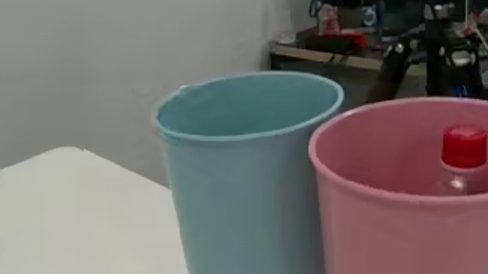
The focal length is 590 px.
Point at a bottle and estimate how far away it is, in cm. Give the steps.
Location: (461, 153)
Opposite edges: (442, 158), (485, 162)
Size in pixels = √((485 − 442)² + (162 − 158)²) = 43 px
True size ≈ 2.9 cm
Depth = focal length × true size ÷ size in pixels = 590 × 2.9 ÷ 43 = 39.8 cm
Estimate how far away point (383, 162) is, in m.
0.48
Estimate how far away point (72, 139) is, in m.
1.65
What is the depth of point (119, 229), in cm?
77.5
